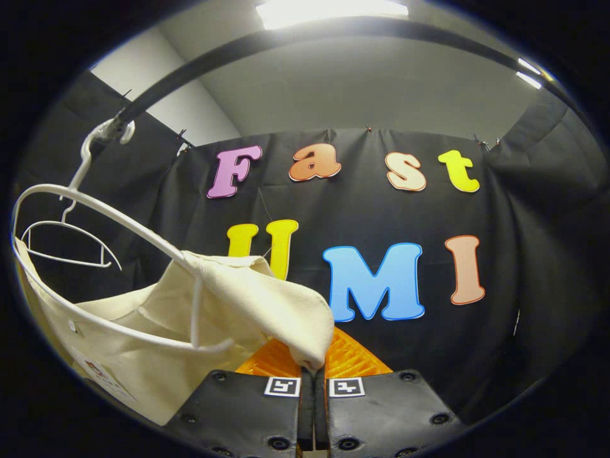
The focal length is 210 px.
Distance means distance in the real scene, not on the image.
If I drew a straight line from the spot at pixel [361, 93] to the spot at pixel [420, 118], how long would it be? In the real scene, the spot at pixel [361, 93] and the spot at pixel [420, 118] are separated by 75.6 cm, point to point.
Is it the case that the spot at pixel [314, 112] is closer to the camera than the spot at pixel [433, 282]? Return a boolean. false
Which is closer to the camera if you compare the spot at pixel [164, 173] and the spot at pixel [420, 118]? Between the spot at pixel [164, 173] and the spot at pixel [420, 118], the lens is nearest to the spot at pixel [164, 173].
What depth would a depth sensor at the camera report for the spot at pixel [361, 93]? The range from the camera to the spot at pixel [361, 93] is 155.8 cm.
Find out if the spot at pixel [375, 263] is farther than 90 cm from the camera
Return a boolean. false
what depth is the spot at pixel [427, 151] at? Seen from the camera, the spot at pixel [427, 151] lies at a depth of 79.0 cm.
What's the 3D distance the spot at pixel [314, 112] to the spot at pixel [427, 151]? distance from the spot at pixel [314, 112] to the spot at pixel [427, 151] is roughly 153.9 cm
